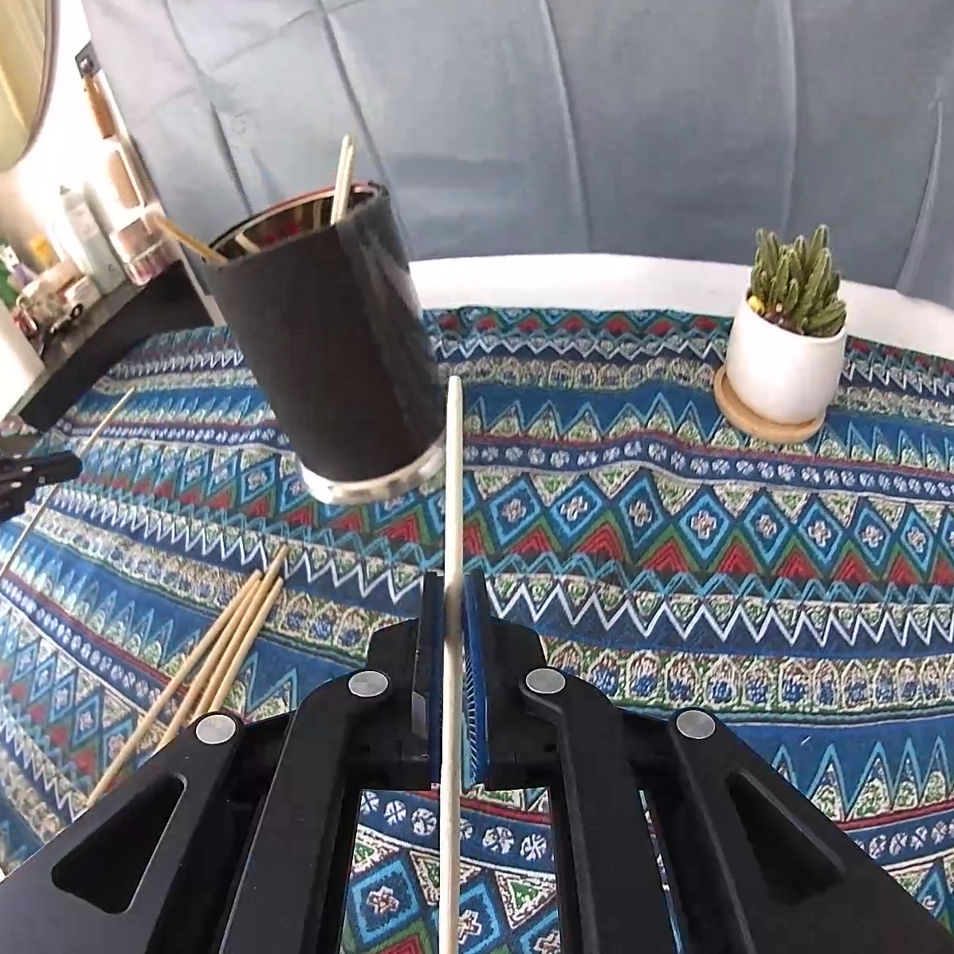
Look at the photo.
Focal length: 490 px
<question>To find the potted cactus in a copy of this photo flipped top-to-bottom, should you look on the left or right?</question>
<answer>right</answer>
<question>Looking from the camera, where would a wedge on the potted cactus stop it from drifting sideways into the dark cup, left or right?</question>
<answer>left</answer>
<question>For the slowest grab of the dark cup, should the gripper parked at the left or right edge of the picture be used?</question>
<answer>right</answer>
